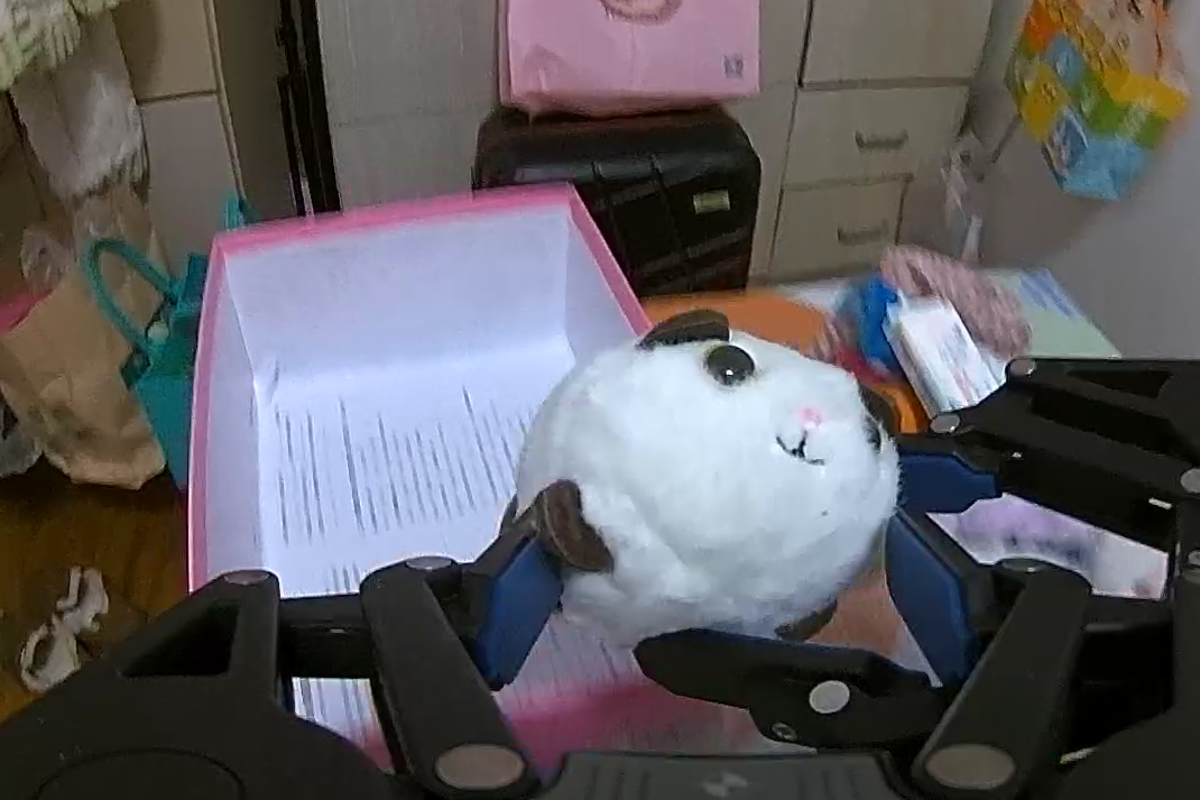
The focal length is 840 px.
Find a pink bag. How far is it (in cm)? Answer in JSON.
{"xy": [631, 3], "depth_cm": 94.0}
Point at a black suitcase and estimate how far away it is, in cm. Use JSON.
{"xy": [668, 185], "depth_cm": 99.3}
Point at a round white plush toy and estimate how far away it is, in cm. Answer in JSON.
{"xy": [707, 479], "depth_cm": 13.0}
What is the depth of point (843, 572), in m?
0.135
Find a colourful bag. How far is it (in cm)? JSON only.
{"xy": [1099, 84], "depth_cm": 92.7}
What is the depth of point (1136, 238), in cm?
104.1
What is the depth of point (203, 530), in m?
0.253
